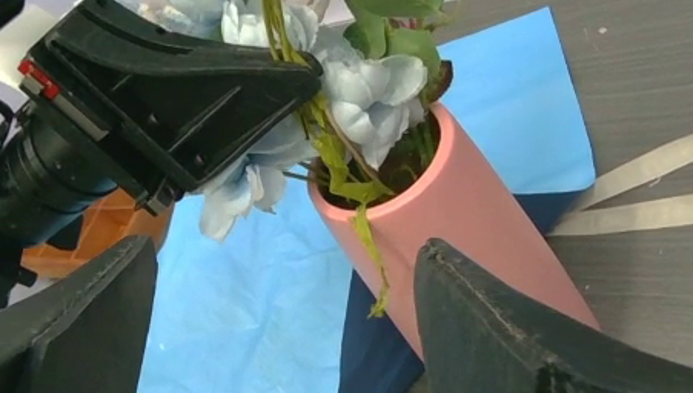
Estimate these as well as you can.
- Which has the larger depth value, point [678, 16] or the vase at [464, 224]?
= point [678, 16]
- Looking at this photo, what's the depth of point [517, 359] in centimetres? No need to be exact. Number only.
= 9
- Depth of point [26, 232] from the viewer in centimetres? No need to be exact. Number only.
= 35
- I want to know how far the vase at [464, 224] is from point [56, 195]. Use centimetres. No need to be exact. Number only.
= 21
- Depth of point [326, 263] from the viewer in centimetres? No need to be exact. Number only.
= 70
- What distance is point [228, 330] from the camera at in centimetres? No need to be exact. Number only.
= 71
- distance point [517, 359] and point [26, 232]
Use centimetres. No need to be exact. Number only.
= 33
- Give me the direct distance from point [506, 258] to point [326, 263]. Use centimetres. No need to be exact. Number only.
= 34
